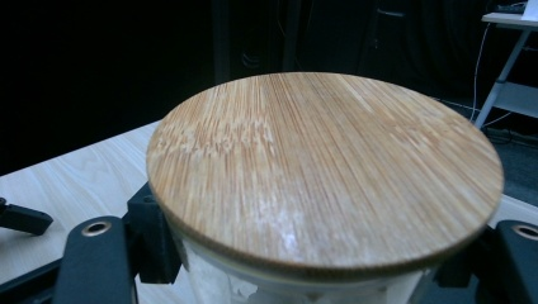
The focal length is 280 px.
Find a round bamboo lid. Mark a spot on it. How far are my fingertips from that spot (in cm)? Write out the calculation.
Where the fingertips would meet: at (290, 167), depth ≈ 11.2 cm
Round bamboo lid: at (324, 171), depth ≈ 6.7 cm
Ahead = object depth - fingertip depth = 6.7 - 11.2 = -4.5 cm
Right of the fingertips ≈ 0.5 cm
Down from the fingertips ≈ -0.2 cm
Straight-line distance = sqrt(ahead^2 + right^2 + down^2) = sqrt((-4.5)^2 + 0.5^2 + (-0.2)^2) = 4.5 cm
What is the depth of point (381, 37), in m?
1.475
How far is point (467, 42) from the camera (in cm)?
160.0
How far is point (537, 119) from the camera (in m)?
1.611
